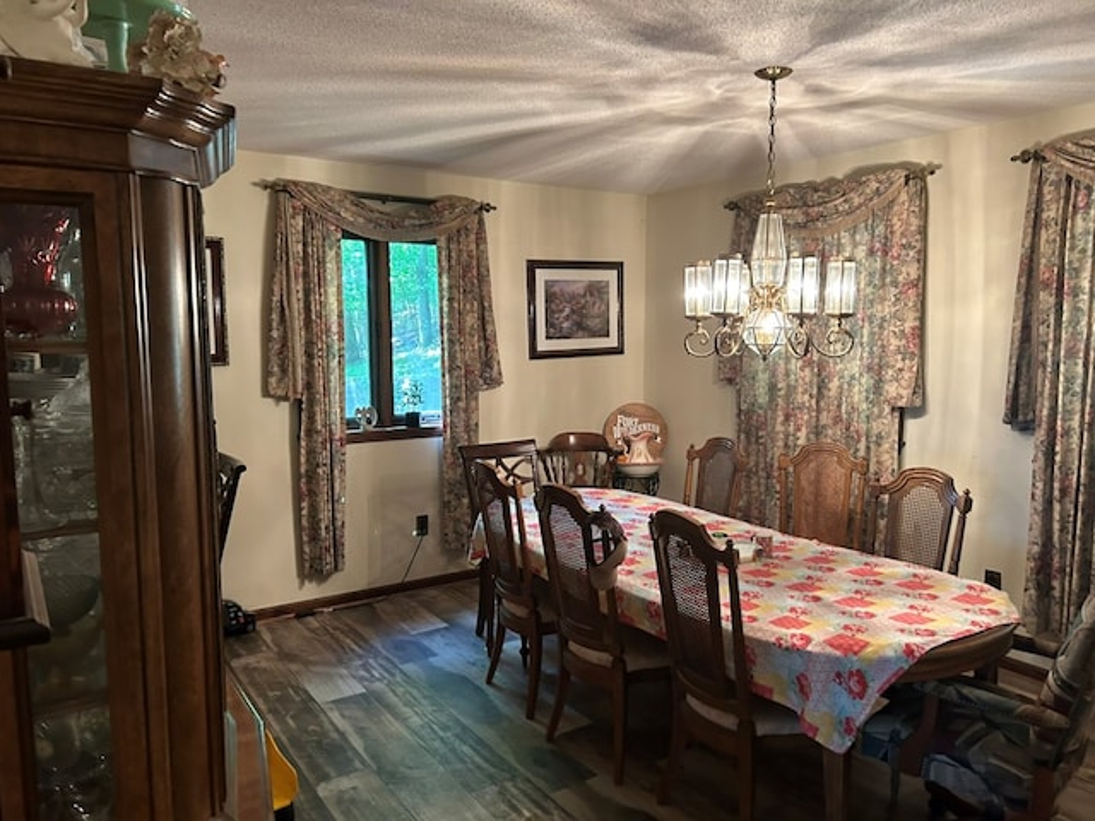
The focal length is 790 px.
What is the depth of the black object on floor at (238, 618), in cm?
425.4
